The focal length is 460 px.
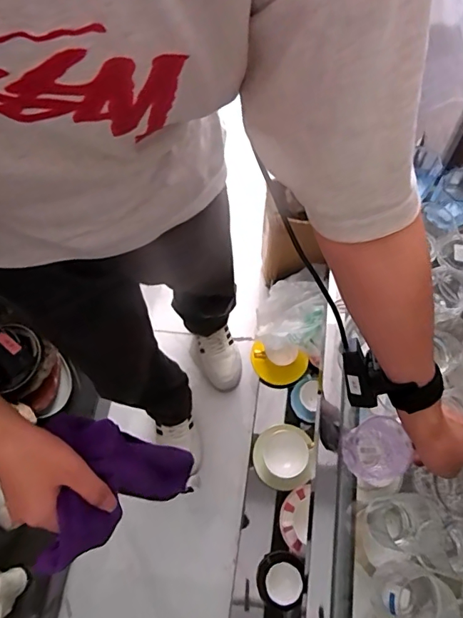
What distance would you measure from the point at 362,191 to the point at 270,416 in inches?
36.04

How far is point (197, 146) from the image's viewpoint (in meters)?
0.516

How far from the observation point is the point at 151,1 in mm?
202

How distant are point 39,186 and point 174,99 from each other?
14.8 centimetres

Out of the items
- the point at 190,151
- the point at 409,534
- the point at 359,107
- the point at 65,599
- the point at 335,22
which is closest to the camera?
the point at 335,22

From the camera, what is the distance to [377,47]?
0.221 metres

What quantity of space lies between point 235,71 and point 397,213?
14.4cm

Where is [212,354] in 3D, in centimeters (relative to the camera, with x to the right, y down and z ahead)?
(-4.8, 11.8, 121.5)

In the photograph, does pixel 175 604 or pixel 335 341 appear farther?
pixel 175 604

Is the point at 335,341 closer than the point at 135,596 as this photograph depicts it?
Yes

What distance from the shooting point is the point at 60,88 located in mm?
243

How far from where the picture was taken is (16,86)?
0.785 ft

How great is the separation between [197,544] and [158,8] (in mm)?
1253

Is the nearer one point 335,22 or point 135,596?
point 335,22

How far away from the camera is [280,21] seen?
8.63 inches

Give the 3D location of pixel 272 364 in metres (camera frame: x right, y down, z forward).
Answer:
(0.104, 0.138, 1.143)

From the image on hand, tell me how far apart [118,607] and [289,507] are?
0.468 meters

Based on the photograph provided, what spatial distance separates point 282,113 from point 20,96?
0.145 meters

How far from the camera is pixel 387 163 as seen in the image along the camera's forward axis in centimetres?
28.1

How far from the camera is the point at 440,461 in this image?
1.515 feet

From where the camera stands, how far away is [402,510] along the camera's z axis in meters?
0.573

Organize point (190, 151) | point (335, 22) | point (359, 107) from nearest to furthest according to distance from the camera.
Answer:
1. point (335, 22)
2. point (359, 107)
3. point (190, 151)

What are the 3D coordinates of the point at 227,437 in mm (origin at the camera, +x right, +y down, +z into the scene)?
(-9, 358, 1283)
